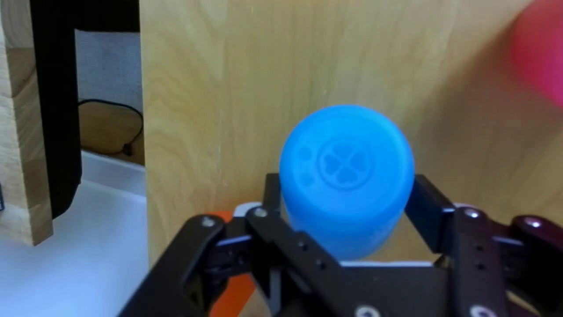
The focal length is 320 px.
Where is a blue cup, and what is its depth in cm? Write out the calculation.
Location: (347, 167)
Endpoints: (286, 140), (401, 213)
Size in the image = √((401 − 286)² + (213 − 140)²) = 136 px
True size ≈ 5.6 cm
Depth = focal length × true size / size in the image = 320 × 5.6 / 136 = 13.2 cm
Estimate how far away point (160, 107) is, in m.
0.252
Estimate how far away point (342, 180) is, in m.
0.128
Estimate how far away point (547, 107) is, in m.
0.188
